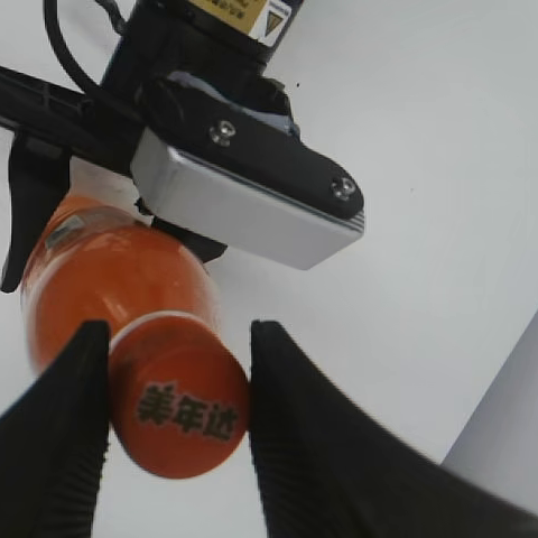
Required end-effector translation to the cap at (x=179, y=414)? Roughly is fine.
=> left: 1 millimetre, down: 6 millimetres, back: 9 millimetres
